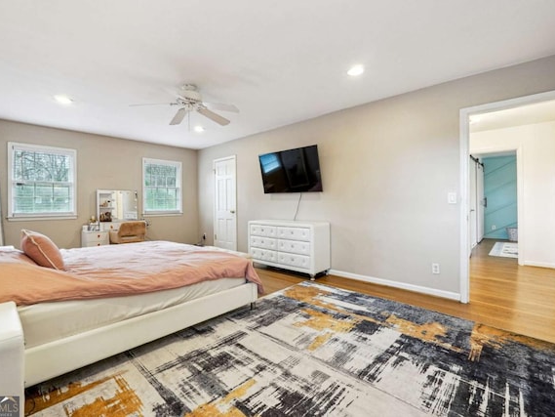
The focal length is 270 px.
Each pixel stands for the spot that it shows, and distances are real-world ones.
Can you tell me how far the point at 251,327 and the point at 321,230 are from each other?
204 cm

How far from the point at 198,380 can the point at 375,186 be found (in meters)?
3.12

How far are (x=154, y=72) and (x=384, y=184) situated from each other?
3.07m

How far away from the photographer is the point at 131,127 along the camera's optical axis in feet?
15.3

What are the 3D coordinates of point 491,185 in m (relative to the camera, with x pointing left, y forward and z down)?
(-6.19, 8.09, -0.68)

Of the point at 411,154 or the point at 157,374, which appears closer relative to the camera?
the point at 157,374

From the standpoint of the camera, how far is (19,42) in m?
2.19

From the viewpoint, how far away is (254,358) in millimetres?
1971

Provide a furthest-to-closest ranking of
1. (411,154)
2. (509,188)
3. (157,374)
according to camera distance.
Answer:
(509,188) → (411,154) → (157,374)

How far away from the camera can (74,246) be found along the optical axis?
192 inches

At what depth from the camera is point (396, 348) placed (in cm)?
213

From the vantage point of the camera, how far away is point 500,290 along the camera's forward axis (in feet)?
11.4

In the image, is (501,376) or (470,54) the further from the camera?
(470,54)

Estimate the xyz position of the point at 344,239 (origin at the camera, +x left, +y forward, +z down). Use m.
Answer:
(-1.01, 4.14, 0.47)

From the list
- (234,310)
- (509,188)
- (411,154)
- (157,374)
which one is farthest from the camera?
(509,188)

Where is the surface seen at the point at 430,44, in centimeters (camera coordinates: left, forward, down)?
(-133, 241, -143)

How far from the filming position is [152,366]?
6.13 ft

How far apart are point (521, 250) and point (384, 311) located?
364 cm

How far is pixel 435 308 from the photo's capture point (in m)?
2.94

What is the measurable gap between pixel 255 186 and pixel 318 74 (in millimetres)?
2806

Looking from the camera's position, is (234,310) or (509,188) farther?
(509,188)

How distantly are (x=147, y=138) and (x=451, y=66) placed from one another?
5.14 meters

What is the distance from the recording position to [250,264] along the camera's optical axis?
9.29ft
